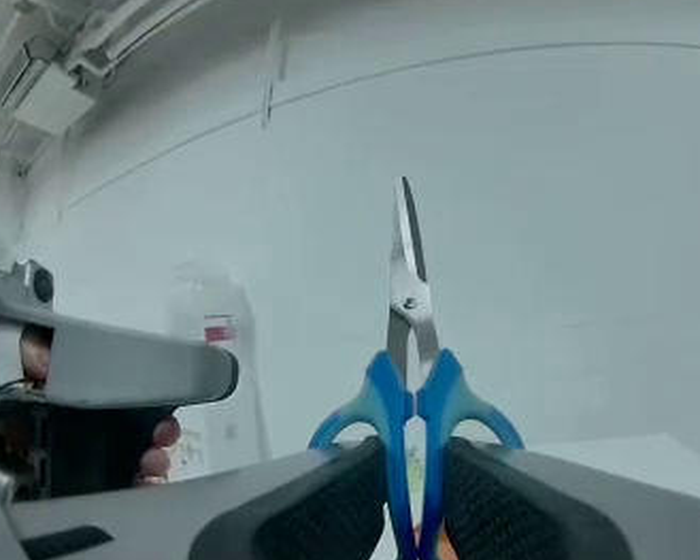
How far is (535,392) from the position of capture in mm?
869

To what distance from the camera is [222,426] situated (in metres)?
1.120

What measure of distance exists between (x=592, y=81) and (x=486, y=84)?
1.339 ft

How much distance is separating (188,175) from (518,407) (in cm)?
186.5

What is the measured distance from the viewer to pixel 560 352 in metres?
0.849

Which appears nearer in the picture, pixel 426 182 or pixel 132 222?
pixel 426 182

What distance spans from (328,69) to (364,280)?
1.004 metres

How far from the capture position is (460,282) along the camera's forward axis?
1.011 metres

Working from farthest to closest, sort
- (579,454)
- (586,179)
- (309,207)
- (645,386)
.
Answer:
(309,207), (586,179), (645,386), (579,454)

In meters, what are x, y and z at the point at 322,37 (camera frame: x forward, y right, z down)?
(1.399, -0.180, -1.201)

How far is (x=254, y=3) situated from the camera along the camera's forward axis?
1.695 metres

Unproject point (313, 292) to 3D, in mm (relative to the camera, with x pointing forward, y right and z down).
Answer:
(1240, -139, 49)

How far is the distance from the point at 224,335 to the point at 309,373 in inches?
14.34

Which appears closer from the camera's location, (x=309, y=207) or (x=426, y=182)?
(x=426, y=182)

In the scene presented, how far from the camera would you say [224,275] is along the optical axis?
132.5 cm

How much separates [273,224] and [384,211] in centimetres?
49.2

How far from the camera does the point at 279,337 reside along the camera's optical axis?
1.288 m

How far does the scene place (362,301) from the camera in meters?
1.151

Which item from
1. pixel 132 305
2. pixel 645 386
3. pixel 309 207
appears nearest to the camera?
pixel 645 386

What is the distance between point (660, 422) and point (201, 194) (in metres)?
2.134

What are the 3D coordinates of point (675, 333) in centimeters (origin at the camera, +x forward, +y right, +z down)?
(68.2, 99.8, 17.3)

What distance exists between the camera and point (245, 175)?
4.801 ft
